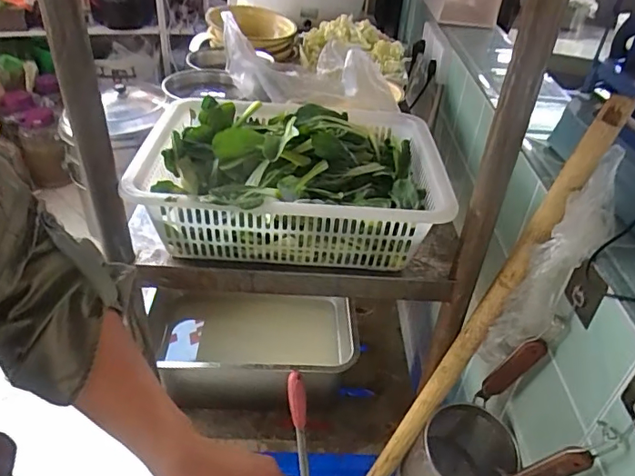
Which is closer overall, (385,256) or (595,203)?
(595,203)

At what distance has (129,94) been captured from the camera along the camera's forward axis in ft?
6.22

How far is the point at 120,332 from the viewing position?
17.06 inches

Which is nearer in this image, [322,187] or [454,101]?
[322,187]

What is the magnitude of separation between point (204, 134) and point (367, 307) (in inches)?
22.73

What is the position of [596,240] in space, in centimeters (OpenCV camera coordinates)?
(30.2, 0.2, 55.2)

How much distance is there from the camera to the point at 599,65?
1.06 meters

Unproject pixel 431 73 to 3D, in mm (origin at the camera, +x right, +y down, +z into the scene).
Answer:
(244, -352, 1086)

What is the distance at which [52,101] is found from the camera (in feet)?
7.67

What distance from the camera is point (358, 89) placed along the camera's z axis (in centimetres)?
75.3

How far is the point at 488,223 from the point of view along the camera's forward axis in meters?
0.61

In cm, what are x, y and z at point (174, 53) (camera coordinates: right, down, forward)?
(-75.7, -97.9, 269.2)

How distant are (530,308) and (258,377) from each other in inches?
17.95

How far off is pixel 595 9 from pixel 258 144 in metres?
1.39

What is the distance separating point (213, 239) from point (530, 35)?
40.9cm

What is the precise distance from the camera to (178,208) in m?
0.59

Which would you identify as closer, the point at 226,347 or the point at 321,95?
the point at 321,95

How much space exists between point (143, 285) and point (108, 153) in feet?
0.63

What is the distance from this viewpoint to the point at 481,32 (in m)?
1.15

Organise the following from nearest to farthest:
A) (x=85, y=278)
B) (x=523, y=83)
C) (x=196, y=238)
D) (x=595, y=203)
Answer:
(x=85, y=278), (x=523, y=83), (x=595, y=203), (x=196, y=238)

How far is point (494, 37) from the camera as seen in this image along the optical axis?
1.14 m

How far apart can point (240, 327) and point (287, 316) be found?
0.11 metres

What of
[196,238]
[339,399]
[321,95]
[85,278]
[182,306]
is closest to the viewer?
[85,278]
